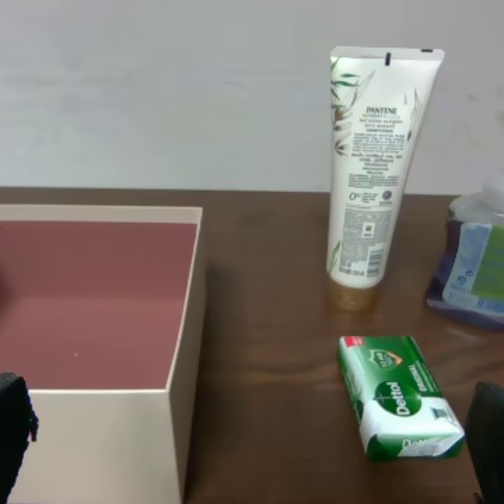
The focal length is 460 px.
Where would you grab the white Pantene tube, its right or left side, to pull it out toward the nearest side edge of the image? right
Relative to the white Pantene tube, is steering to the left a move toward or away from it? away from
